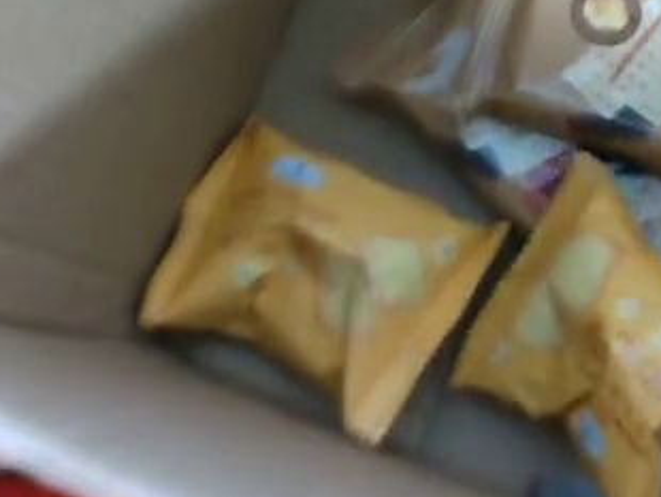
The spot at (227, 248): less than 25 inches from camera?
Yep
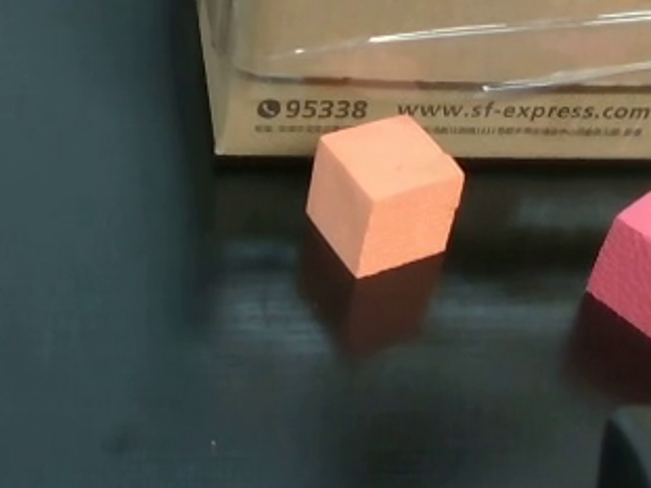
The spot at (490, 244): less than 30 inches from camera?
Yep
